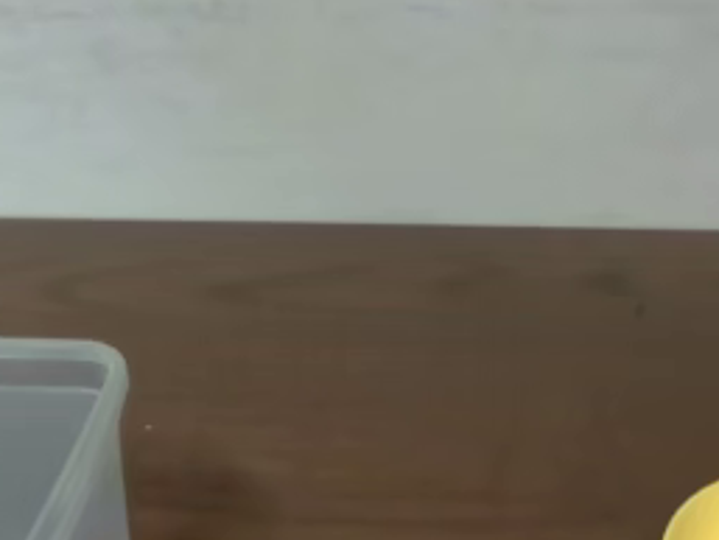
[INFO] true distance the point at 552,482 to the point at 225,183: 33.1 cm.
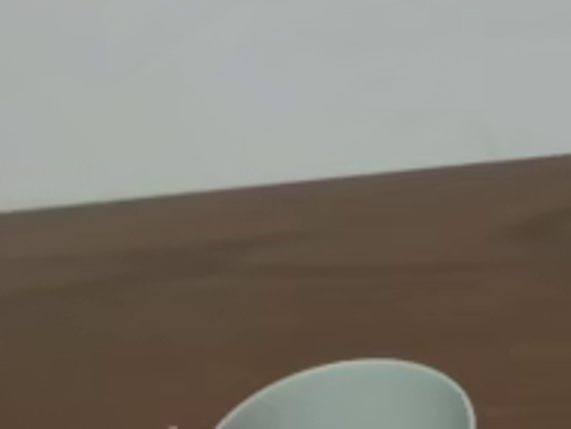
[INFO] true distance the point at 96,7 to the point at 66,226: 14.3 cm.
